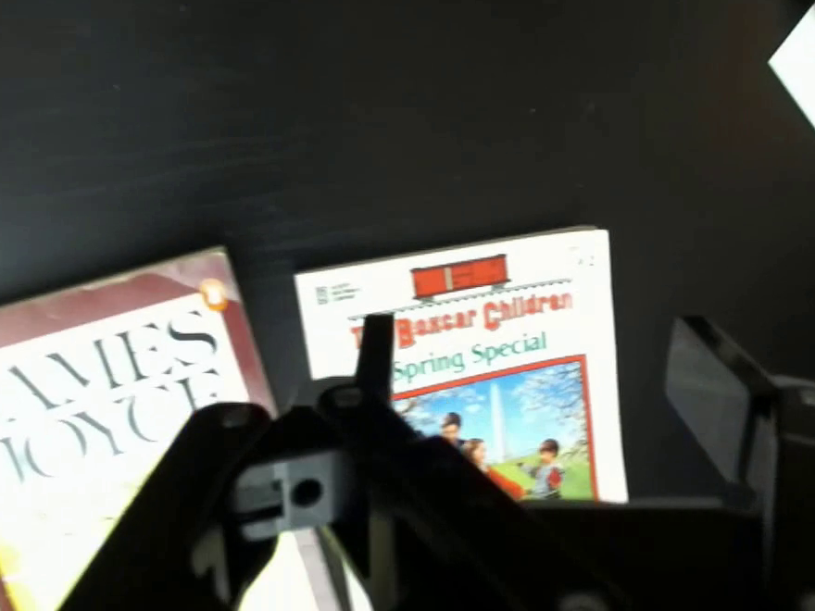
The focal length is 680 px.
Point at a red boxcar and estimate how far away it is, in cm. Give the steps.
Pixel: (470, 274)
Edge pixels: (414, 285), (507, 269)
Span in pixels = √((507 − 414)² + (285 − 269)²) = 94 px
True span ≈ 4.2 cm
Distance = focal length × true span / span in pixels = 680 × 4.2 / 94 = 30.4 cm
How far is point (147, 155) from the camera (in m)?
0.251
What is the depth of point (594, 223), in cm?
31.8
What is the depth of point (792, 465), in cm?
9.5
